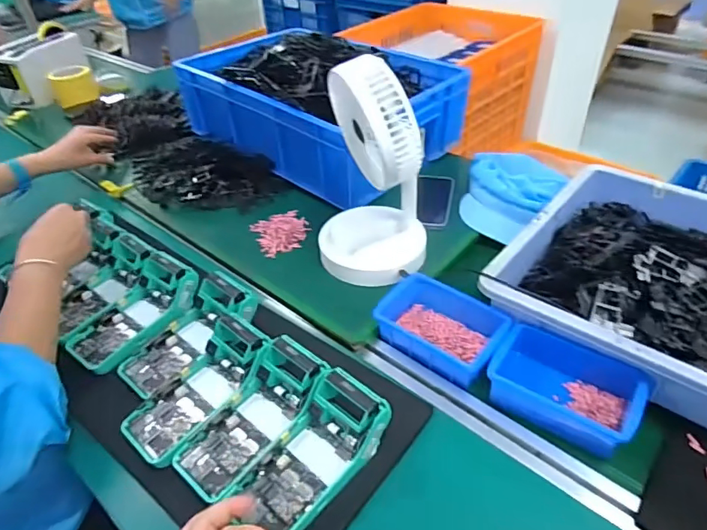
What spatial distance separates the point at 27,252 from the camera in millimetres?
583

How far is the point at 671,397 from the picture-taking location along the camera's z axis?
0.506 m

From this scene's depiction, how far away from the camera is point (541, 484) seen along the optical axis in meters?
0.478

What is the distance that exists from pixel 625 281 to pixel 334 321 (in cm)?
36.6

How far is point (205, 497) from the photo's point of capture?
45.8 cm

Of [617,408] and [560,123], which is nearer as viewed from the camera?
[617,408]

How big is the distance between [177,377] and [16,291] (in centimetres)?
20.5

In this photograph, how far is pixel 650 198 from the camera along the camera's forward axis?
72.9 centimetres

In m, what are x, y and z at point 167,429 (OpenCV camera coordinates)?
(-0.198, 0.175, 0.512)

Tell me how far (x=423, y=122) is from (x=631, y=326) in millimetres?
458

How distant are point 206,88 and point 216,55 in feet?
0.466

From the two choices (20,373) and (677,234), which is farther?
(677,234)

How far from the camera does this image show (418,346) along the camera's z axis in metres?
0.590

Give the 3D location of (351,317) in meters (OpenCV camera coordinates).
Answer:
(-0.003, 0.070, 0.641)

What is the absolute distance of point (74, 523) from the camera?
1.979ft

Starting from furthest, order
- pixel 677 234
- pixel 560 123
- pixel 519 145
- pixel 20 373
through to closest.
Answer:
1. pixel 560 123
2. pixel 519 145
3. pixel 677 234
4. pixel 20 373

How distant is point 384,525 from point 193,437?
21.2 centimetres

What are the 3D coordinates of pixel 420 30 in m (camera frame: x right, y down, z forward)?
(0.214, -0.756, 1.550)

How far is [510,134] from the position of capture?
63.80 inches

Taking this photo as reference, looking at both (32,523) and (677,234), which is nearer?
(32,523)

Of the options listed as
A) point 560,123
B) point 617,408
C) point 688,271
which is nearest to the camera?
point 617,408

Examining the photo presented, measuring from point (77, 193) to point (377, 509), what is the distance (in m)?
0.823

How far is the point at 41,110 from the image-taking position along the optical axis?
1.153m
